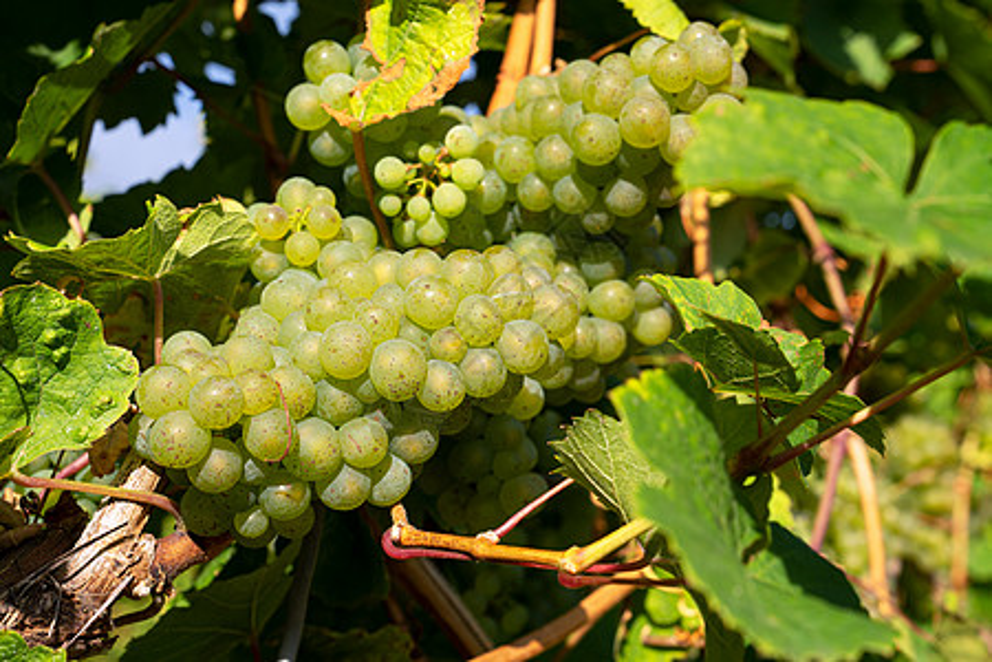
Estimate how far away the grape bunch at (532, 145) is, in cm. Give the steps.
Endpoints: (285, 116), (743, 96)
Physical size ≈ 13.9 cm
Apparent size = √((743 - 285)² + (116 - 96)²) = 458 px
Focal length ≈ 1810 px
Distance from the camera = focal length · physical size / apparent size = 1810 · 13.9 / 458 = 54.9 cm
